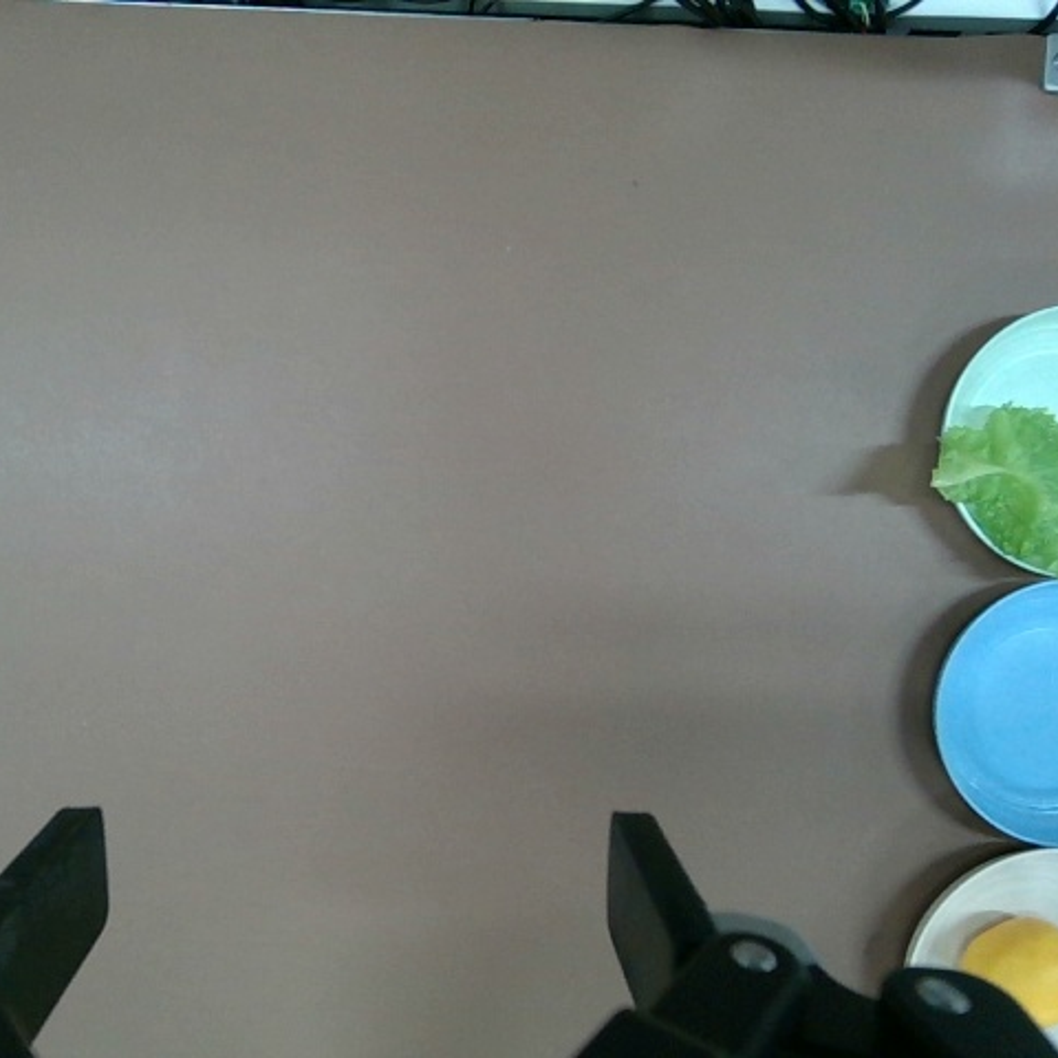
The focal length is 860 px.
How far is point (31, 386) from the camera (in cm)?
63.0
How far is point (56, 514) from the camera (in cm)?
63.2
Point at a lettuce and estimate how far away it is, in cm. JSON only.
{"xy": [1032, 490], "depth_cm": 60.0}
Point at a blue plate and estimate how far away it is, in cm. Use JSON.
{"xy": [1023, 688], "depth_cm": 62.7}
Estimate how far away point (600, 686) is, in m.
0.638
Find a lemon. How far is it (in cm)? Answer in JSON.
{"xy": [1032, 959], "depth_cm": 60.2}
